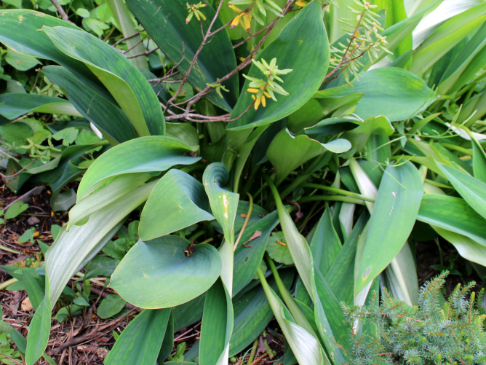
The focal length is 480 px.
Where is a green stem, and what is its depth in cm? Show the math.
Pixel: (337, 191)
Edges: (300, 184), (375, 199)
Size in the image = √((375 - 300)² + (199 - 184)²) = 76 px
Real size ≈ 13.9 cm
Depth = focal length × real size / size in the image = 480 × 13.9 / 76 = 87.8 cm
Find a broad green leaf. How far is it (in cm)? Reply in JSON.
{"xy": [44, 49], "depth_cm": 71.0}
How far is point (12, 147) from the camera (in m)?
0.966
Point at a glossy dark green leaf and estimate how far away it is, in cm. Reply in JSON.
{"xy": [174, 28], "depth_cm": 83.6}
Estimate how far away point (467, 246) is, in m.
0.783
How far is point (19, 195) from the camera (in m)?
1.002
